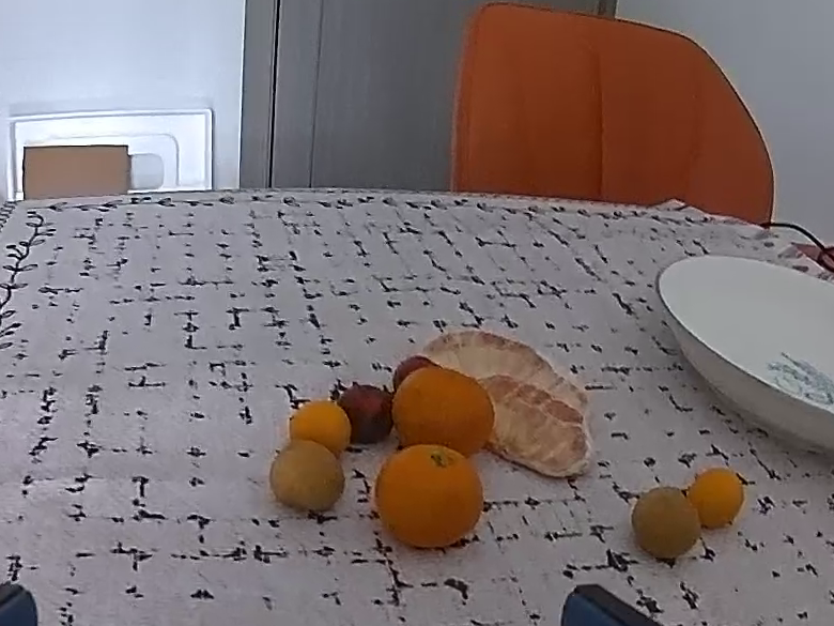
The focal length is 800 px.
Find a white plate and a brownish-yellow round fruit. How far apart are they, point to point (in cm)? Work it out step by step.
White plate: at (806, 357), depth: about 42.6 cm
Brownish-yellow round fruit: at (308, 478), depth: about 29.4 cm
Offset across the image: about 31.9 cm
Depth offset = 42.6 - 29.4 = 13.2 cm
Total distance = sqrt(offset across the image^2 + depth offset^2) = sqrt(31.9^2 + 13.2^2) = 34.5 cm
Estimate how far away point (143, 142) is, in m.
1.71
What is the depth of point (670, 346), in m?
0.43
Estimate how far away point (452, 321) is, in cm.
43.0
